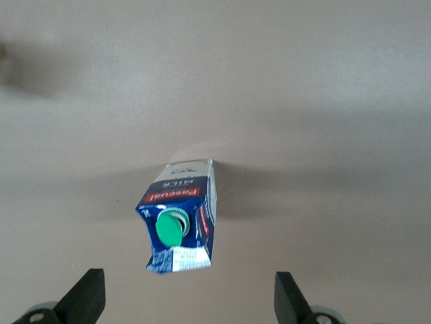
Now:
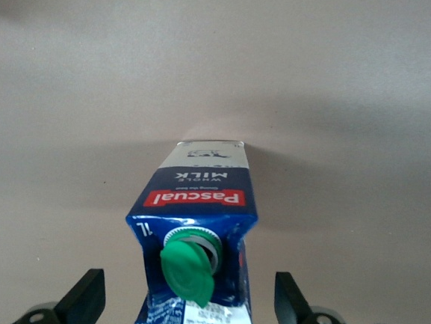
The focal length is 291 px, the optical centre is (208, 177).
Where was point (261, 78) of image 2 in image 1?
[217, 114]
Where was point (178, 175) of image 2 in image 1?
[164, 184]
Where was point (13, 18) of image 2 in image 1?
[46, 96]
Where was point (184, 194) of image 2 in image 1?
[166, 193]
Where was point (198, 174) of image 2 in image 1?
[176, 183]
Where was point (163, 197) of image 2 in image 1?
[155, 196]
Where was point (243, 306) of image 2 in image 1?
[203, 247]
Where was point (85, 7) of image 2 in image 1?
[93, 83]
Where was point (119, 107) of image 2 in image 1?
[122, 146]
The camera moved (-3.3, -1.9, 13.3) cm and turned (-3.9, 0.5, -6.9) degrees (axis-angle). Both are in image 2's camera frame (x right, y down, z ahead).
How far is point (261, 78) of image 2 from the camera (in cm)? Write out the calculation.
Same point in image 1: (217, 114)
Lens distortion: small
Without the rotation = (217, 114) rotated by (3.9, -0.5, 6.9) degrees = (223, 94)
Parallax in x = 223 - 261 = -38 px
Pixels from centre = 223 - 208 = 15 px
Depth = (focal length × move right - pixels from centre × move ahead) / parallax = (291 × (-3.3) - 15 × 13.3) / (-38) = (-960.3 - 199.5) / (-38) = -1159.8 / (-38) = 30.5 cm
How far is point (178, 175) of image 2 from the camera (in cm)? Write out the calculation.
Same point in image 1: (164, 184)
Lens distortion: small
Without the rotation = (164, 184) rotated by (3.9, -0.5, 6.9) degrees = (162, 159)
Parallax in x = 162 - 178 = -16 px
Pixels from centre = 162 - 208 = -46 px
Depth = (focal length × move right - pixels from centre × move ahead) / parallax = (291 × (-3.3) - (-46) × 13.3) / (-16) = (-960.3 - (-611.8)) / (-16) = -348.5 / (-16) = 21.8 cm
